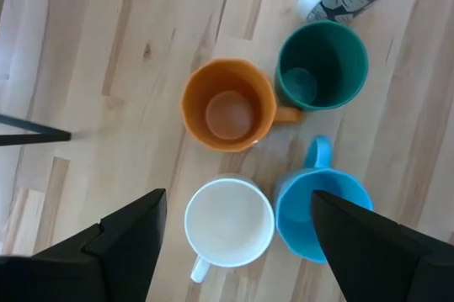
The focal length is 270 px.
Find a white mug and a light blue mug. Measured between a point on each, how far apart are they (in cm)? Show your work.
White mug: at (229, 222), depth ≈ 32.3 cm
Light blue mug: at (296, 213), depth ≈ 34.0 cm
Offset in the image plane ≈ 8.4 cm
Depth offset = 34.0 - 32.3 = 1.7 cm
Distance = √(offset in the image plane² + depth offset²) = √(8.4² + 1.7²) = 8.6 cm
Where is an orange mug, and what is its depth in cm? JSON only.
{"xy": [229, 113], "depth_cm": 34.1}
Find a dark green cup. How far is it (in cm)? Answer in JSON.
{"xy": [323, 64], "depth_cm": 30.3}
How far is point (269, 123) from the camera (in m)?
0.25
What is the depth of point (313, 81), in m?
0.34
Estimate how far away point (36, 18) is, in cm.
36.0
